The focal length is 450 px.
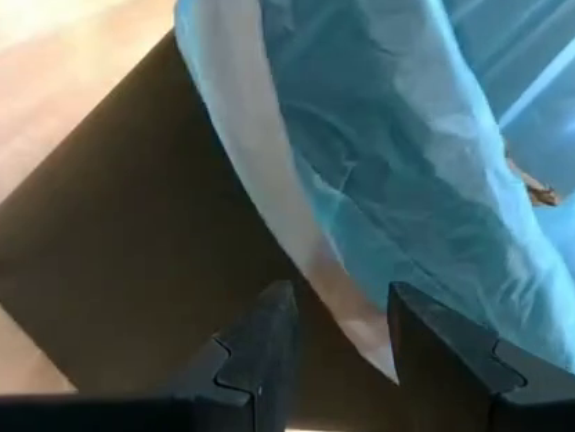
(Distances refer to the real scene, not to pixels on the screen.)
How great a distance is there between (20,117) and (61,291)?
0.130 m

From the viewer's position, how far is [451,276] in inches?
4.16

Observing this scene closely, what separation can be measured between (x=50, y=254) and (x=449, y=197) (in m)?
0.166

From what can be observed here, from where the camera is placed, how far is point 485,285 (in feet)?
0.339

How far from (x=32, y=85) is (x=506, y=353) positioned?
30.7 cm

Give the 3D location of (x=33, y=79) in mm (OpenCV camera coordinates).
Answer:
(-159, -85, 286)

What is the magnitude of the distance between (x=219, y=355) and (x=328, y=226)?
47 mm

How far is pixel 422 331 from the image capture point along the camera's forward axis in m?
0.080

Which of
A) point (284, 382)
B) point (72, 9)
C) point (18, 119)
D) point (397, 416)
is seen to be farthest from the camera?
point (72, 9)

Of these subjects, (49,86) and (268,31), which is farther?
(49,86)

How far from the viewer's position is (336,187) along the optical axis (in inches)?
4.29

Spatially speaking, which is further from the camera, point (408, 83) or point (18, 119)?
point (18, 119)

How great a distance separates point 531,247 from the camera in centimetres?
9.8

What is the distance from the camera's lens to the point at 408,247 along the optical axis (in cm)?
10.8

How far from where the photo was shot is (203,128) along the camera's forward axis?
135 millimetres

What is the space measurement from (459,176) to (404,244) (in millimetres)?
21

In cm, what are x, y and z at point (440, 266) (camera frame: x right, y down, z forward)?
(3.7, 1.2, 10.6)

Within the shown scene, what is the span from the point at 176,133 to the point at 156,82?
0.056ft

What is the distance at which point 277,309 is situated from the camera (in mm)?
86

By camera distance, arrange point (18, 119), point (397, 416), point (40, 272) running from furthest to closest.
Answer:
point (18, 119) > point (40, 272) > point (397, 416)

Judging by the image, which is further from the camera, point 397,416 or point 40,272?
point 40,272

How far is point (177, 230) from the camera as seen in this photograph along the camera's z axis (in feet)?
0.512

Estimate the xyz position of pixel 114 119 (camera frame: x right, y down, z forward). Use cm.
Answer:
(-5.9, -3.3, 15.6)
